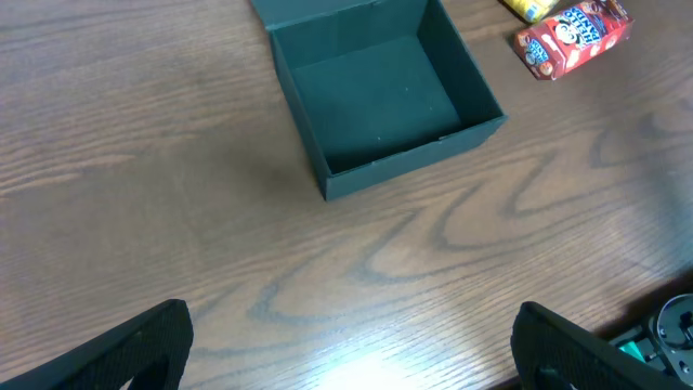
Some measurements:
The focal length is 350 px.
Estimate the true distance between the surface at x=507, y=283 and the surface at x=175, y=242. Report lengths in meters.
0.370 m

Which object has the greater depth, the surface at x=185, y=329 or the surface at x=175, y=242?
the surface at x=175, y=242

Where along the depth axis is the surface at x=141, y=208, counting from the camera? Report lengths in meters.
0.389 m

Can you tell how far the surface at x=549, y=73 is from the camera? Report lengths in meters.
0.445 m

